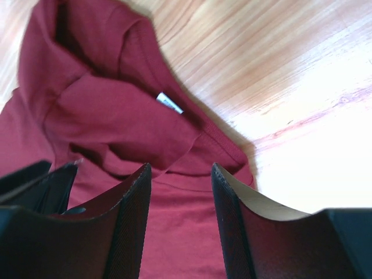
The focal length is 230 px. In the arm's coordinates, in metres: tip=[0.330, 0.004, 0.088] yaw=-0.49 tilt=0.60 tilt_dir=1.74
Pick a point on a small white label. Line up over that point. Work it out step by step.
Small white label: at (170, 103)
Spot straight below the gripper: (210, 135)
Error right in the image ≈ -0.034 m
Error up in the image ≈ 0.028 m
Image right, in the arm's axes = (cos(yaw), sin(yaw)) = (cos(-0.49), sin(-0.49)) = (0.882, -0.471)
Image up, in the arm's axes = (-sin(yaw), cos(yaw)) = (0.471, 0.882)
Move = error right · image right + error up · image up = -0.034 · (0.882, -0.471) + 0.028 · (0.471, 0.882) = (-0.017, 0.041) m
Goal = tip + move = (0.330, 0.004) + (-0.017, 0.041) = (0.313, 0.045) m
Distance to move = √((-0.017)² + 0.041²) = 0.044 m
Lined up already (within 0.02 m)? 0.044 ≥ 0.02, so no
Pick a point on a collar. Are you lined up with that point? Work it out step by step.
Collar: at (180, 172)
Spot straight below the gripper: (210, 135)
Error right in the image ≈ -0.031 m
Error up in the image ≈ -0.048 m
Image right, in the arm's axes = (cos(yaw), sin(yaw)) = (cos(-0.49), sin(-0.49)) = (0.882, -0.471)
Image up, in the arm's axes = (-sin(yaw), cos(yaw)) = (0.471, 0.882)
Move = error right · image right + error up · image up = -0.031 · (0.882, -0.471) + (-0.048) · (0.471, 0.882) = (-0.050, -0.028) m
Goal = tip + move = (0.330, 0.004) + (-0.050, -0.028) = (0.280, -0.024) m
Distance to move = √((-0.050)² + (-0.028)²) = 0.057 m
Lined up (within 0.02 m)? 0.057 ≥ 0.02, so no
